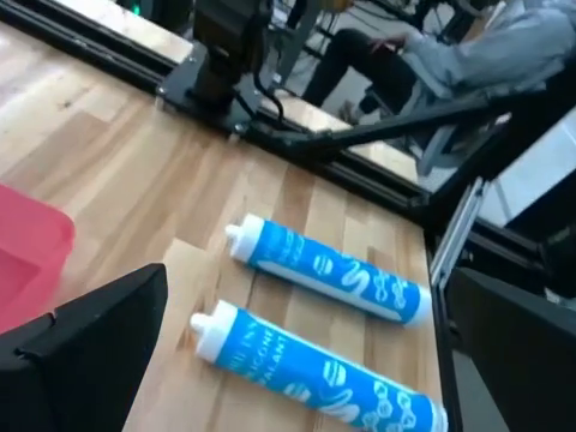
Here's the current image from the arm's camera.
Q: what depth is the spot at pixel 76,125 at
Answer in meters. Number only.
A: 0.431
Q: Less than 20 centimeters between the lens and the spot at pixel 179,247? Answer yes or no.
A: No
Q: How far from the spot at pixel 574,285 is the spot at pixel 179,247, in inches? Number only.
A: 24.3
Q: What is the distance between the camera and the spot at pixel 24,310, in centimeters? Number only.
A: 28.8
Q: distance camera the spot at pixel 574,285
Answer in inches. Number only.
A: 24.5
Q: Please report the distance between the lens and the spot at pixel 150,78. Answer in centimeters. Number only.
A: 52.0
